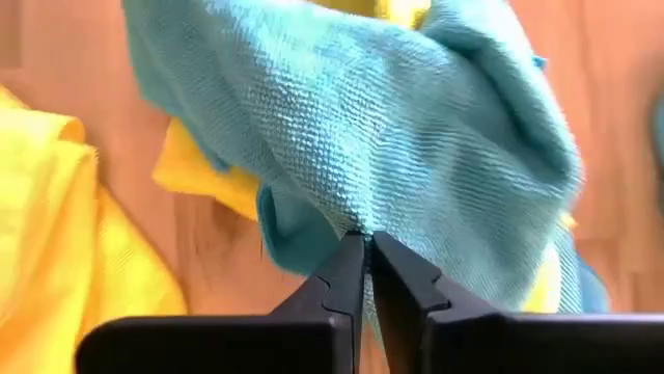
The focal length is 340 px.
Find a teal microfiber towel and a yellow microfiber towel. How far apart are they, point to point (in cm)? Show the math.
Teal microfiber towel: pixel (392, 125), depth ≈ 11.3 cm
Yellow microfiber towel: pixel (86, 276), depth ≈ 17.9 cm
Difference in the image plane ≈ 16.9 cm
Depth difference = 17.9 - 11.3 = 6.6 cm
Straight-line distance = √(difference in the image plane² + depth difference²) = √(16.9² + 6.6²) = 18.1 cm
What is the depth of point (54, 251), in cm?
17.5
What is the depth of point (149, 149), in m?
0.197
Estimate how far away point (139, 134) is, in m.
0.197
